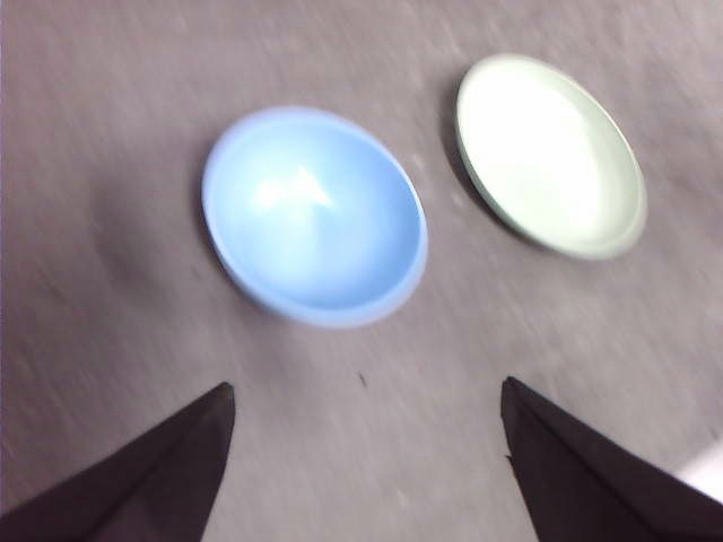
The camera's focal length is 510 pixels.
Relative to my fingers, the green plate at (550, 154) is on my right.
The gap between the jaw tips and the blue bowl at (314, 216) is about 10 inches.
The camera's distance to the green plate at (550, 154) comes out to 20 inches.
